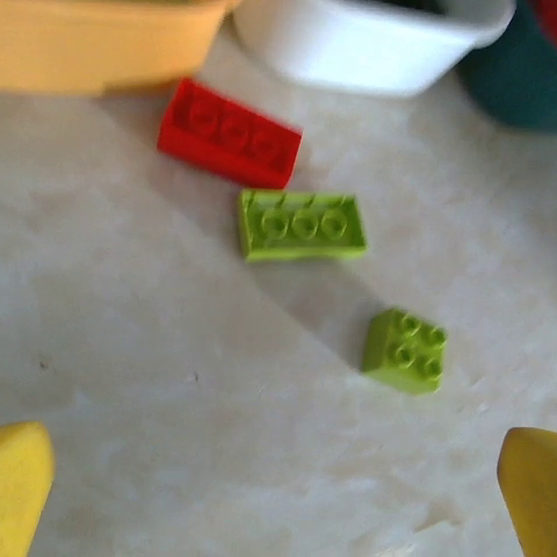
What is the depth gap between the gripper fingertips and the red brick @ (230, 150), along the approach direction only? [millimetres] Reply in plain English. Answer: Roughly 152mm.
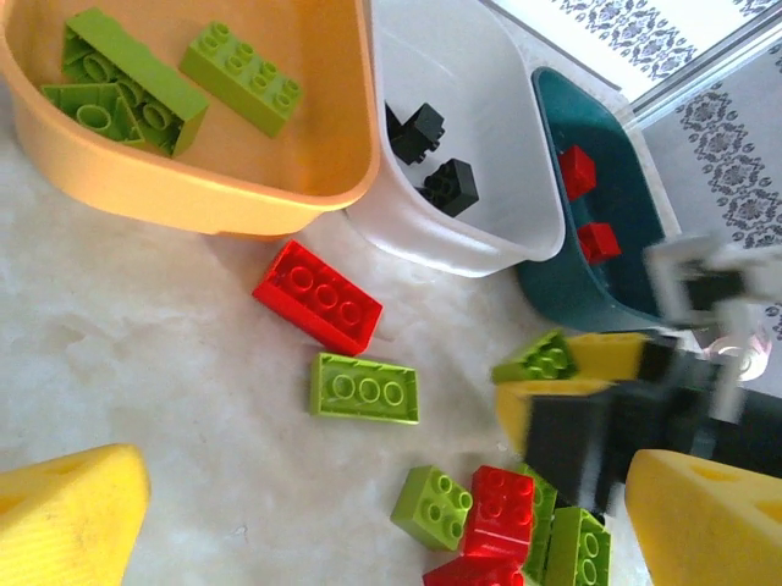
What is the depth gap between the gripper fingertips and the orange-yellow bin @ (244, 195), along the approach direction only? [millimetres] Reply in plain English. Answer: Roughly 125mm.
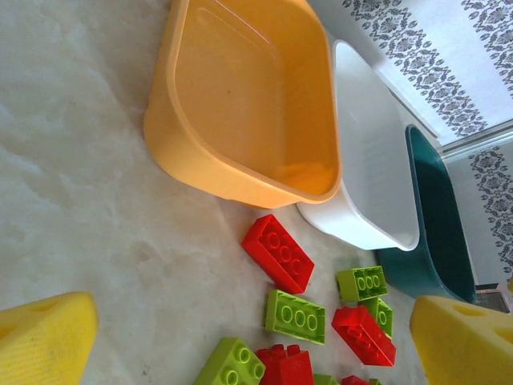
What is the depth gap between the gripper fingertips and the green brick @ (295, 316), along the approach direction only? [millimetres] Reply in plain English. Answer: Roughly 119mm.
